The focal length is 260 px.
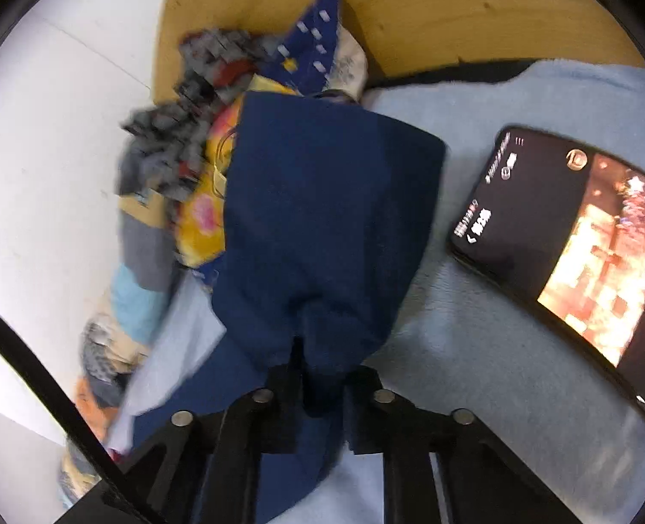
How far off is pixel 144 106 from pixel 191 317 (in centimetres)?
100.6

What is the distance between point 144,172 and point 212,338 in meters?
0.29

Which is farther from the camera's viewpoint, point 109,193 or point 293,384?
point 109,193

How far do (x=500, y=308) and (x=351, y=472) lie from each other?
0.11 metres

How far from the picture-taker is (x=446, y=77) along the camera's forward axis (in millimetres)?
199

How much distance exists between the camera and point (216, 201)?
0.762ft

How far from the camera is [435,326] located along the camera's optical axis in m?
0.12

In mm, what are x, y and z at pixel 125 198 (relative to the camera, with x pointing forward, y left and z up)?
(395, 376, 129)

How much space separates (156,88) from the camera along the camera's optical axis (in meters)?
0.64

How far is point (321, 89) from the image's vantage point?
223 mm

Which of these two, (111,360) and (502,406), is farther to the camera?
(111,360)

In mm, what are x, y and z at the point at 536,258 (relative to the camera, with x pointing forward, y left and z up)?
(84, -89, 3)

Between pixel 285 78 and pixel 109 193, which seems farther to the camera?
pixel 109 193

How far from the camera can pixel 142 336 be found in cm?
45.6

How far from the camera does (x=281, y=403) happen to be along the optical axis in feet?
0.23

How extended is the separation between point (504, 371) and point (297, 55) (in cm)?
30.7

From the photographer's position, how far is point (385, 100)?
0.25 m

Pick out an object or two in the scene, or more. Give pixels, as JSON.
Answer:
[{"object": "wooden headboard", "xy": [450, 21]}, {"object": "lit phone", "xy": [579, 247]}]
